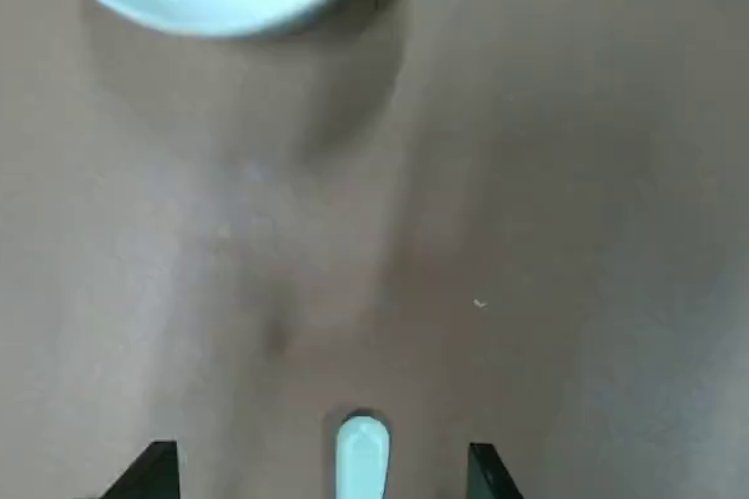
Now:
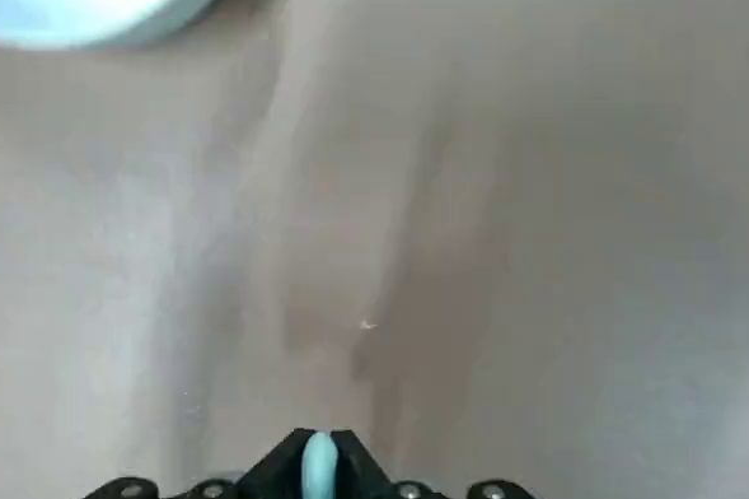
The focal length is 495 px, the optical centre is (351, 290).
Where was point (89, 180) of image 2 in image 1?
[207, 168]
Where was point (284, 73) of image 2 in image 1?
[400, 69]
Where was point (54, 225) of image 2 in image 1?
[169, 212]
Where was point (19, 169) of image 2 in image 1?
[140, 157]
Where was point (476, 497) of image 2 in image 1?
on the gripper
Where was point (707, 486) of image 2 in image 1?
out of view
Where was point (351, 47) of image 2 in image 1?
[465, 47]
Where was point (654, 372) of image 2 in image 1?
out of view
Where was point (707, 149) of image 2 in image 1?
out of view
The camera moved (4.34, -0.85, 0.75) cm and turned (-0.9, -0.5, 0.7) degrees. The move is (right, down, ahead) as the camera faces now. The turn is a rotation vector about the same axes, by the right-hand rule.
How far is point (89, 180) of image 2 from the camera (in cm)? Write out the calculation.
Same point in image 1: (207, 168)
Lens distortion: small
Corrected for the turn = (207, 168) rotated by (0.9, 0.5, -0.7) degrees = (210, 162)
Parallax in x = 210 - 89 = 121 px
Pixels from centre = 210 - 351 = -141 px
Depth = (focal length * move right - pixels from centre * move ahead) / parallax = (495 * 4.34 - (-141) * 0.75) / 121 = (2148.3 - (-105.75)) / 121 = 2254.05 / 121 = 18.6 cm
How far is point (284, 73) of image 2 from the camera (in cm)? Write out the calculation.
Same point in image 1: (400, 69)
Lens distortion: small
Corrected for the turn = (400, 69) rotated by (0.9, 0.5, -0.7) degrees = (402, 59)
Parallax in x = 402 - 284 = 118 px
Pixels from centre = 402 - 351 = 51 px
Depth = (focal length * move right - pixels from centre * move ahead) / parallax = (495 * 4.34 - 51 * 0.75) / 118 = (2148.3 - 38.25) / 118 = 2110.05 / 118 = 17.9 cm
